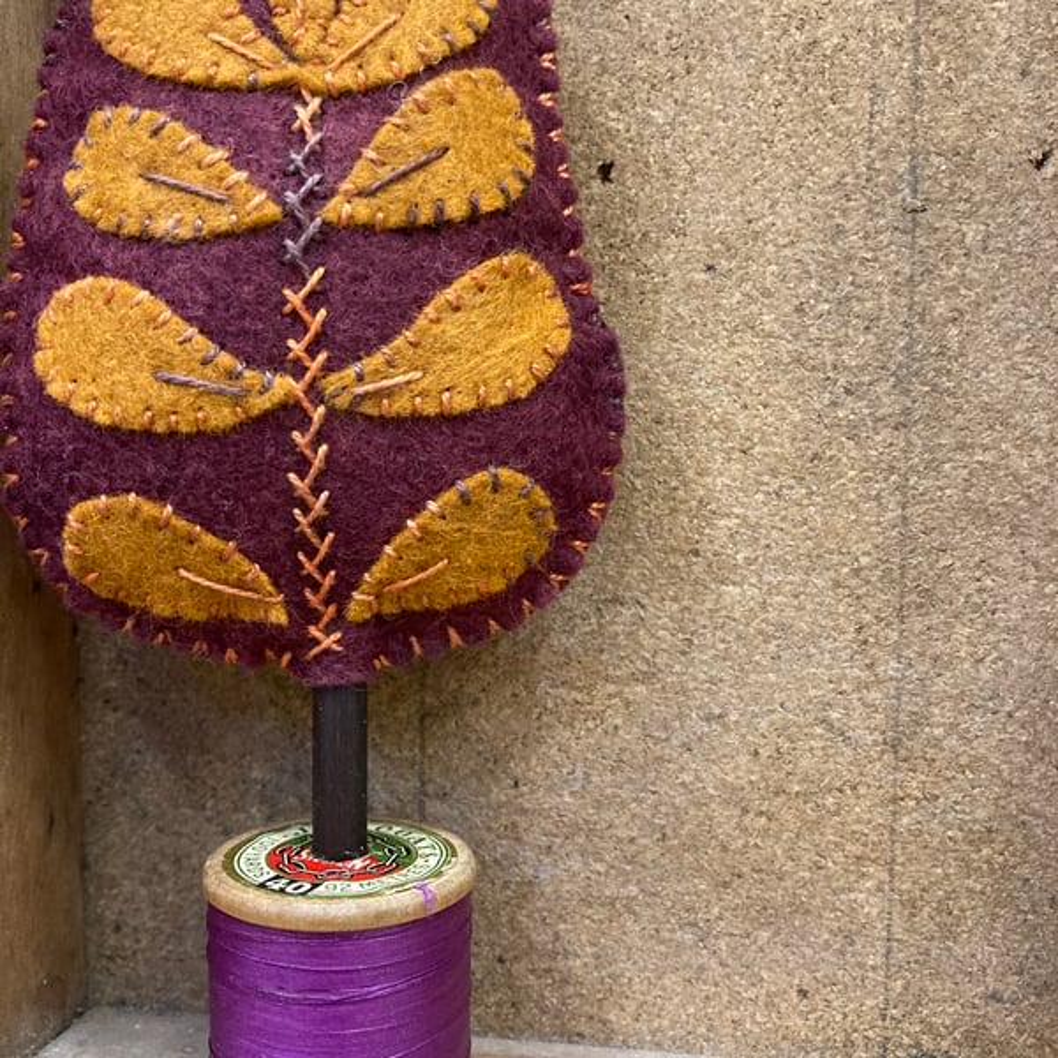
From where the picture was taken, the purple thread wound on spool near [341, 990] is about 20.7 centimeters away.
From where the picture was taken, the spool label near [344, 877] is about 21.3 centimeters away.
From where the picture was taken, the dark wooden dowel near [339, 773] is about 21.6 centimeters away.
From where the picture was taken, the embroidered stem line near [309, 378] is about 19.4 centimeters away.
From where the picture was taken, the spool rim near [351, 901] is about 20.7 centimeters away.
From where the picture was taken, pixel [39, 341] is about 20.1 centimeters away.
